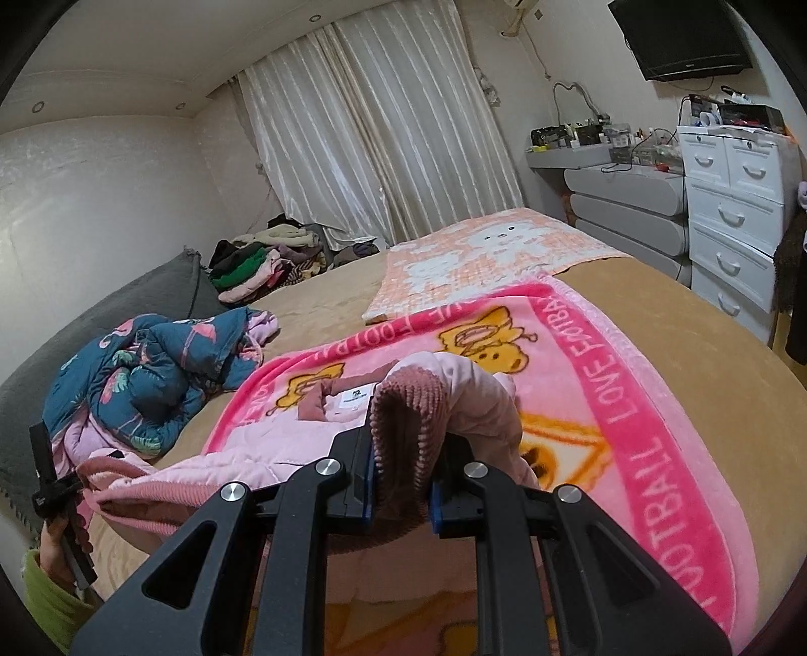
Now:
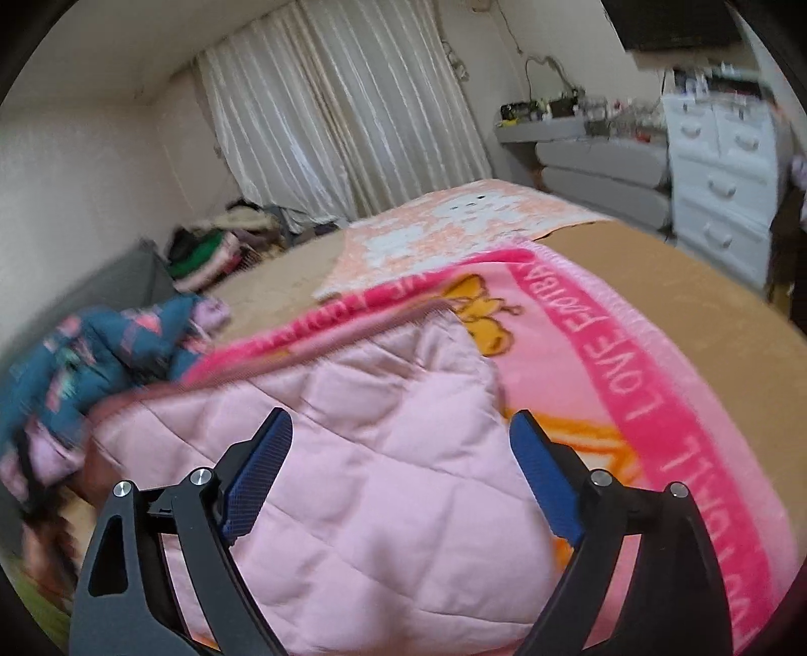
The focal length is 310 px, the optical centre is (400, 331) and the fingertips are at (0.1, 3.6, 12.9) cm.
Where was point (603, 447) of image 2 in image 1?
[586, 441]
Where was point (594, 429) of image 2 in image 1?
[582, 428]
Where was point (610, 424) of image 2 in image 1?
[594, 425]
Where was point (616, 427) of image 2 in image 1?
[598, 427]
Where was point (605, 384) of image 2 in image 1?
[595, 396]
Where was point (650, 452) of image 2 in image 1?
[622, 447]
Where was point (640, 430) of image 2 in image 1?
[616, 430]
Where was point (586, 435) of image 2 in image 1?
[574, 432]
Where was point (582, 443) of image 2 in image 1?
[570, 437]
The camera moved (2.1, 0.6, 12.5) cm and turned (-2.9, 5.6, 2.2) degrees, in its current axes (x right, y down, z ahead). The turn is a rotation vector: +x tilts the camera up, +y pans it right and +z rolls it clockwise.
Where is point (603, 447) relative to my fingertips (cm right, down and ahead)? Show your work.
Same point in image 1: (586, 441)
Lens distortion: significant, but it mostly cancels in the depth
Corrected for the turn = (586, 441) rotated by (2.9, -5.6, -2.2) degrees = (548, 412)
Disparity in x = 548 − 603 = -55 px
Pixels from centre = 548 − 400 = 148 px
Depth = (focal length × move right − pixels from centre × move ahead) ÷ disparity = (310 × 2.1 − 148 × 12.5) ÷ (-55) = (651 − 1850) ÷ (-55) = -1199 ÷ (-55) = 21.8 cm
Right of the camera ≈ 18.0 cm
Down from the camera ≈ 10.3 cm
Offset = (right, down, depth) − fingertips = (18.0, 10.3, 21.8) − (0.1, 3.6, 12.9) = (17.9, 6.7, 8.9) cm
Between the fingers? no
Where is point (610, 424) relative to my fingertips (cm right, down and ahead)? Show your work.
Same point in image 1: (594, 425)
Lens distortion: significant, but it mostly cancels in the depth
Corrected for the turn = (594, 425) rotated by (2.9, -5.6, -2.2) degrees = (555, 397)
Disparity in x = 555 − 610 = -55 px
Pixels from centre = 555 − 400 = 155 px
Depth = (focal length × move right − pixels from centre × move ahead) ÷ disparity = (310 × 2.1 − 155 × 12.5) ÷ (-55) = (651 − 1937.5) ÷ (-55) = -1286.5 ÷ (-55) = 23.4 cm
Right of the camera ≈ 19.8 cm
Down from the camera ≈ 8.8 cm
Offset = (right, down, depth) − fingertips = (19.8, 8.8, 23.4) − (0.1, 3.6, 12.9) = (19.7, 5.2, 10.5) cm
Between the fingers? no
